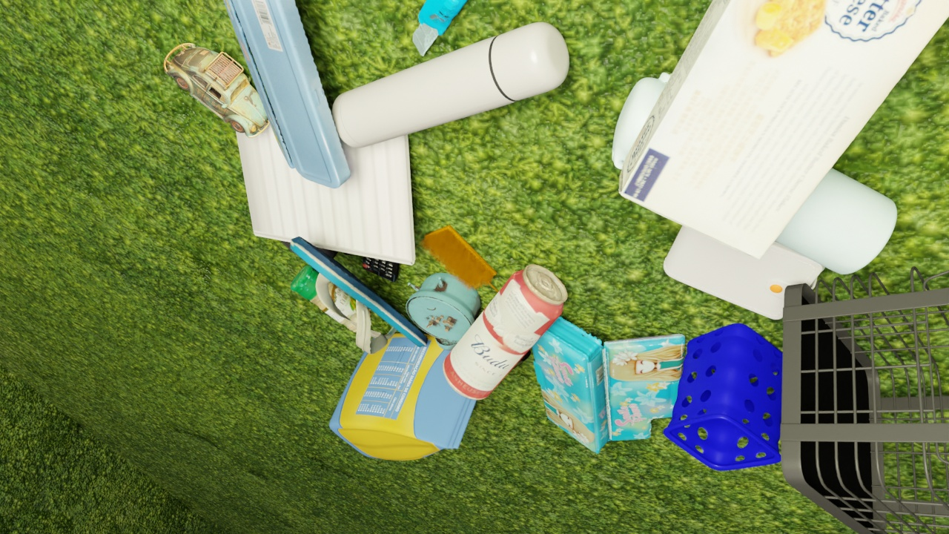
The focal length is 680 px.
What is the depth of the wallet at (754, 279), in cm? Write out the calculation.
Opposite edges: (679, 229), (814, 284)
Physical span parallel to the image plane: about 12.4 cm
Span in pixels = sqrt((814 - 679)^2 + (284 - 229)^2) = 146 px
Depth = focal length * physical span / span in pixels = 680 * 12.4 / 146 = 57.8 cm
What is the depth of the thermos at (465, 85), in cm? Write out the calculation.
Opposite edges: (335, 125), (566, 47)
Physical span parallel to the image plane: about 20.2 cm
Span in pixels = sqrt((566 - 335)^2 + (125 - 47)^2) = 244 px
Depth = focal length * physical span / span in pixels = 680 * 20.2 / 244 = 56.3 cm
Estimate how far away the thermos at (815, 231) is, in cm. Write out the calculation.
Opposite edges: (622, 107), (889, 240)
Physical span parallel to the image plane: about 22.2 cm
Span in pixels = sqrt((889 - 622)^2 + (240 - 107)^2) = 298 px
Depth = focal length * physical span / span in pixels = 680 * 22.2 / 298 = 50.7 cm
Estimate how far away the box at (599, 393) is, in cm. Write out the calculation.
Opposite edges: (532, 353), (684, 353)
Physical span parallel to the image plane: about 18.4 cm
Span in pixels = 684 - 532 = 152 px
Depth = focal length * physical span / span in pixels = 680 * 18.4 / 152 = 82.3 cm
